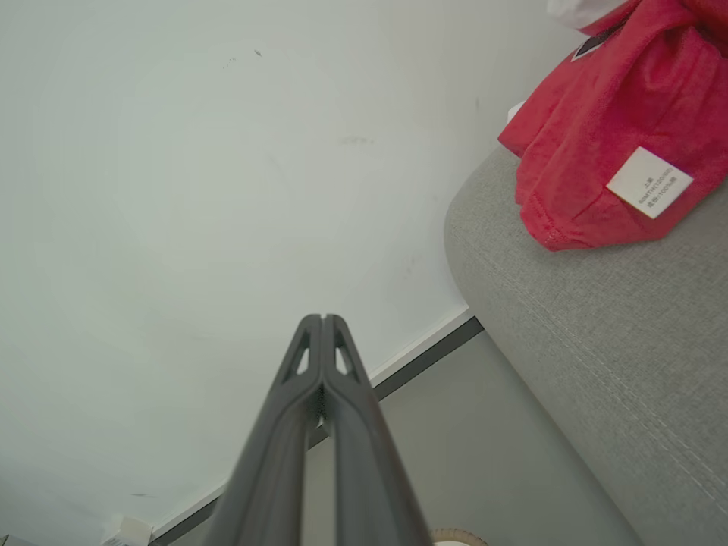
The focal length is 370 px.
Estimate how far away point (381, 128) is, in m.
0.53
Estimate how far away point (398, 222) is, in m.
0.60
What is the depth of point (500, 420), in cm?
57.9
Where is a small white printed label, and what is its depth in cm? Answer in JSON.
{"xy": [647, 183], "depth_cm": 18.9}
